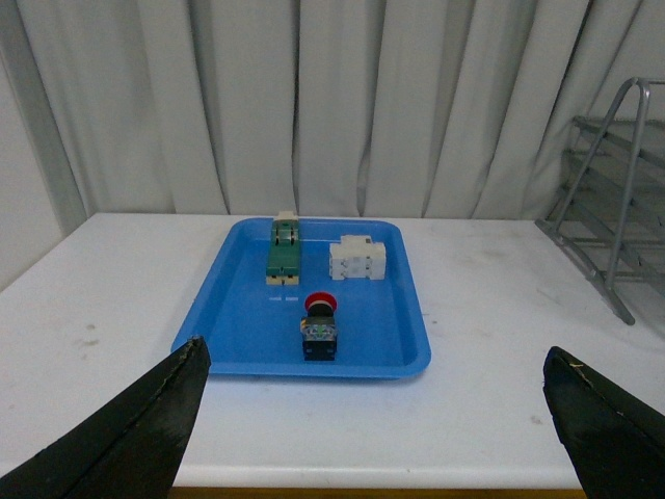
Q1. how far forward along the tool axis is the blue tray at (245,317) relative to the finger tips
A1. Around 33.5 cm to go.

Q2. Do I correct left or right to get aligned with the blue tray at (245,317)?
A2. Confirmed: left.

